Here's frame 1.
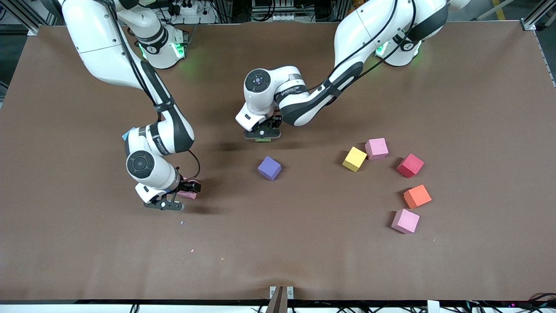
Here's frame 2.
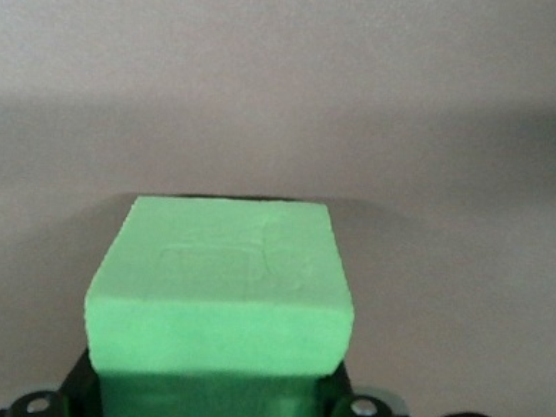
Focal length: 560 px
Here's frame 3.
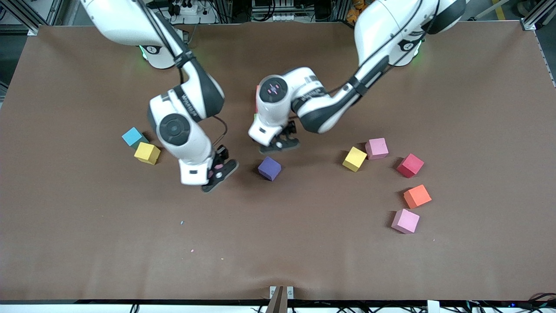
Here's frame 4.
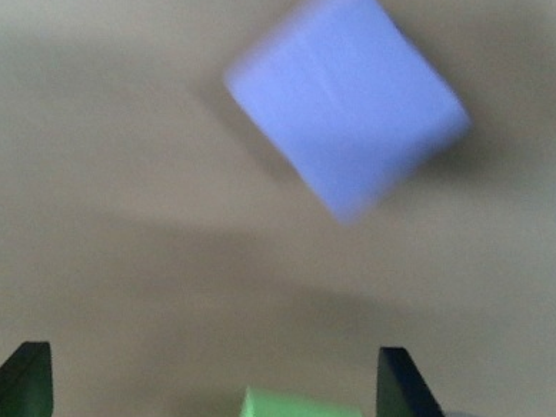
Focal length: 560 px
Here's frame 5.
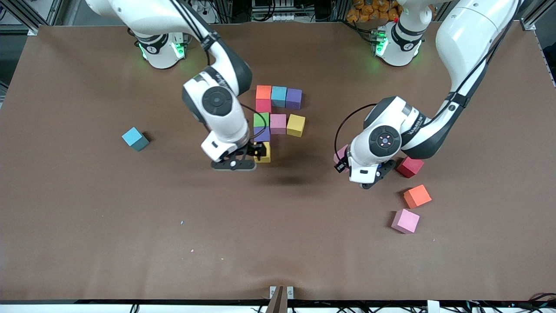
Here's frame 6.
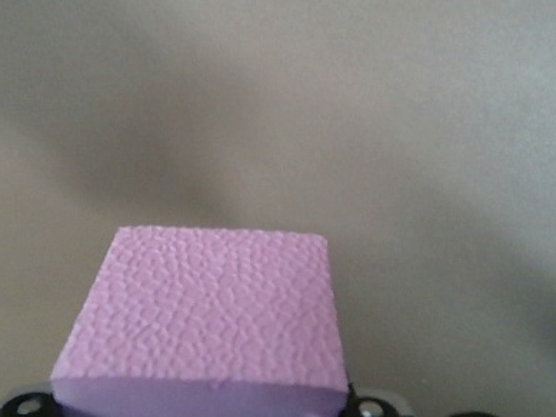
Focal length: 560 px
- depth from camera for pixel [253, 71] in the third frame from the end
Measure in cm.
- 18.4 centimetres
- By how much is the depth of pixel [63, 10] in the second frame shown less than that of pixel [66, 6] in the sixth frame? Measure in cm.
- 7.3 centimetres
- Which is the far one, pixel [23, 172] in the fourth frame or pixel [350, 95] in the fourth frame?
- pixel [23, 172] in the fourth frame
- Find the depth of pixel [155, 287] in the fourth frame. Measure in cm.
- 27.0 centimetres
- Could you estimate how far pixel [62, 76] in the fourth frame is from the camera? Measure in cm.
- 23.8 centimetres
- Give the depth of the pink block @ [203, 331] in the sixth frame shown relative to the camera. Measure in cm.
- 12.2 centimetres
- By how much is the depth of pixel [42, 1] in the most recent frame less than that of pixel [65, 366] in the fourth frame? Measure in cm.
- 3.8 centimetres
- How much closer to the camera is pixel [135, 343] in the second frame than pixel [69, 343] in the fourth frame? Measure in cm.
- 15.2 centimetres
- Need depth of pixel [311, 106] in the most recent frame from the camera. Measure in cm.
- 25.1 centimetres
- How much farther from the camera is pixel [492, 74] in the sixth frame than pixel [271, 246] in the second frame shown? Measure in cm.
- 9.2 centimetres
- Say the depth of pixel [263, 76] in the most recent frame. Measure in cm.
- 24.8 centimetres
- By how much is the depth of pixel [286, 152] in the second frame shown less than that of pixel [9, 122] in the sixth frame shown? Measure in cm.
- 7.8 centimetres
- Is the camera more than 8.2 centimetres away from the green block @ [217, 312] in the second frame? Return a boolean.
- true
